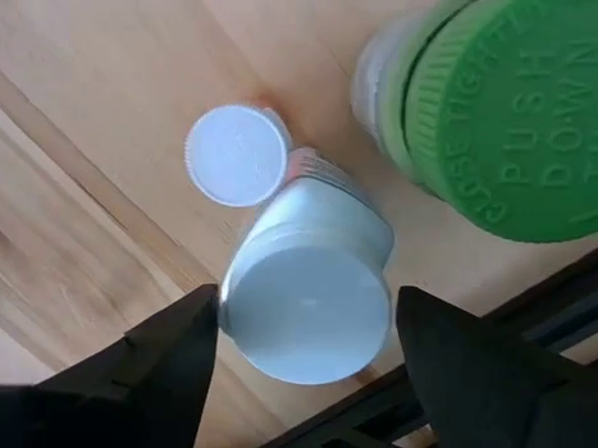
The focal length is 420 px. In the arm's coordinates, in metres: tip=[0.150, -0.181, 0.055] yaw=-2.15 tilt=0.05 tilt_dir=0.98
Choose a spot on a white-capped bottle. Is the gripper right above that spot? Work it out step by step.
White-capped bottle: pixel (307, 301)
Spot straight below the gripper: (316, 306)
Error right in the image ≈ -0.003 m
Error up in the image ≈ 0.006 m
Image right, in the arm's axes = (cos(yaw), sin(yaw)) = (cos(-2.15), sin(-2.15)) = (-0.547, -0.837)
Image up, in the arm's axes = (-sin(yaw), cos(yaw)) = (0.837, -0.547)
Move = error right · image right + error up · image up = -0.003 · (-0.547, -0.837) + 0.006 · (0.837, -0.547) = (0.007, -0.001) m
Goal = tip + move = (0.150, -0.181) + (0.007, -0.001) = (0.157, -0.182) m
Distance to move = √(0.007² + (-0.001)²) = 0.007 m
Lined up (within 0.02 m)? 0.007 < 0.02, so yes
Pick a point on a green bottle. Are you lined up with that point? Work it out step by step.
Green bottle: pixel (532, 108)
Spot straight below the gripper: (316, 306)
Error right in the image ≈ 0.033 m
Error up in the image ≈ 0.052 m
Image right, in the arm's axes = (cos(yaw), sin(yaw)) = (cos(-2.15), sin(-2.15)) = (-0.547, -0.837)
Image up, in the arm's axes = (-sin(yaw), cos(yaw)) = (0.837, -0.547)
Move = error right · image right + error up · image up = 0.033 · (-0.547, -0.837) + 0.052 · (0.837, -0.547) = (0.025, -0.056) m
Goal = tip + move = (0.150, -0.181) + (0.025, -0.056) = (0.175, -0.237) m
Distance to move = √(0.025² + (-0.056)²) = 0.061 m
Lined up (within 0.02 m)? 0.061 ≥ 0.02, so no
